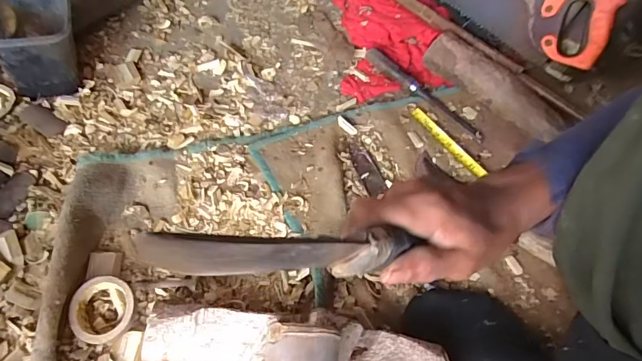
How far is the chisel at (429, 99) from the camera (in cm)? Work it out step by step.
Opposite edges: (367, 49), (476, 139)
Real span ≈ 23.9 cm
Span in pixels = √((476 - 367)² + (139 - 49)²) = 141 px
Focal length ≈ 430 px
Distance = focal length · real span / span in pixels = 430 · 23.9 / 141 = 72.9 cm
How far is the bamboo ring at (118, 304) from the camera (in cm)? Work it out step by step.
Opposite edges: (101, 275), (101, 345)
Real span ≈ 8.2 cm
Span in pixels = 345 - 275 = 70 px
Distance = focal length · real span / span in pixels = 430 · 8.2 / 70 = 50.4 cm
